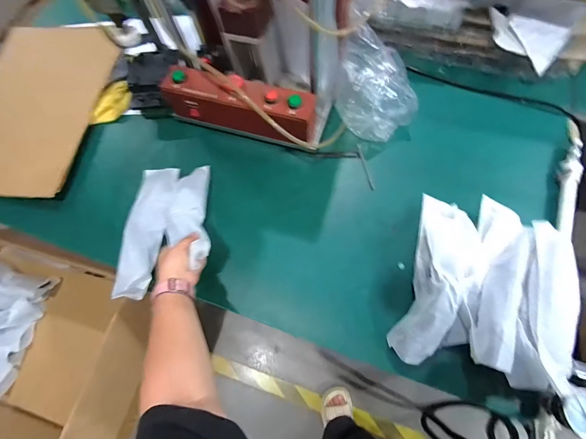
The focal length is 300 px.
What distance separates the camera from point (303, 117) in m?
0.595

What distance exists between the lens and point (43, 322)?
2.774 ft

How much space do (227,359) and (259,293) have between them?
74.0 centimetres

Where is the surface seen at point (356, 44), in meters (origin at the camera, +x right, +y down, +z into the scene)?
(0.133, -0.369, 0.629)

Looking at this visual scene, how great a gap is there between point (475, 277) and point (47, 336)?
1.078 m

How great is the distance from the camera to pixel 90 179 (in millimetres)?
678

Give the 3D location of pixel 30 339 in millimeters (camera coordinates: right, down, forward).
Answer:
(-743, 340, 844)

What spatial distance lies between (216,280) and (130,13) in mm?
595

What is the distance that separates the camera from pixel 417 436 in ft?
3.477

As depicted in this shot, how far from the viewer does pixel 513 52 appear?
2.141 feet

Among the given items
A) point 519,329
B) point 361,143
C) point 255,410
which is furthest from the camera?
point 255,410

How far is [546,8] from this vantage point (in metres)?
0.675

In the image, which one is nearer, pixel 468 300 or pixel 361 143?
pixel 468 300

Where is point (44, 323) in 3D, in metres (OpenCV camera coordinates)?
(-0.706, 0.294, 0.847)

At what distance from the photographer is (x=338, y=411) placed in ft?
3.390

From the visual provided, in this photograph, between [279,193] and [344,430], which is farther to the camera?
[344,430]

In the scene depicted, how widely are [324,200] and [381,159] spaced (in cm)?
16.3

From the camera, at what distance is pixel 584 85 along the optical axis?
77.5 cm

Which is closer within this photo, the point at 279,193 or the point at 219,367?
the point at 279,193

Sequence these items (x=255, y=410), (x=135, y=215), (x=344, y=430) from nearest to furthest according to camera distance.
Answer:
(x=135, y=215), (x=344, y=430), (x=255, y=410)

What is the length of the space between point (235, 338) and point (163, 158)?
2.642 feet

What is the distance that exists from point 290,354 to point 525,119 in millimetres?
1068

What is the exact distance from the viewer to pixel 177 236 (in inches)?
22.25
